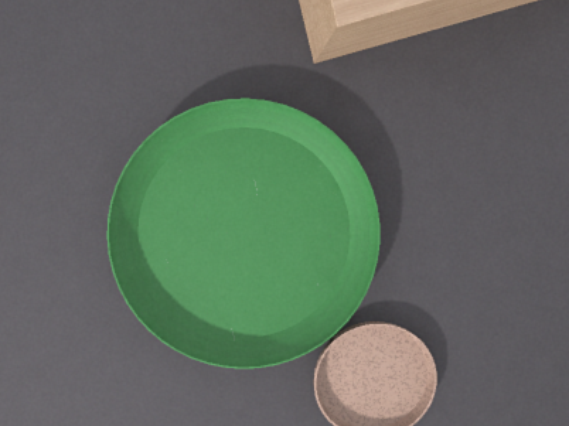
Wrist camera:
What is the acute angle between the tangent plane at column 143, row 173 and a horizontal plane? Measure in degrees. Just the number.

42

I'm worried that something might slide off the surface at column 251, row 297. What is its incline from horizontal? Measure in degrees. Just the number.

0

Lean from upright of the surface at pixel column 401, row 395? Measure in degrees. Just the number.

90

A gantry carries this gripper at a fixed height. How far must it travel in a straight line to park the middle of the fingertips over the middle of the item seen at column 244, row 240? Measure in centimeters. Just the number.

3.0

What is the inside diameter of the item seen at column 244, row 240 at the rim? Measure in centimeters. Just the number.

15.0

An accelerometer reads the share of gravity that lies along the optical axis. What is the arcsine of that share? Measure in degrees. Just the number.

83

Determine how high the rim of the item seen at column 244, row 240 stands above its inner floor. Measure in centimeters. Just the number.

1.5

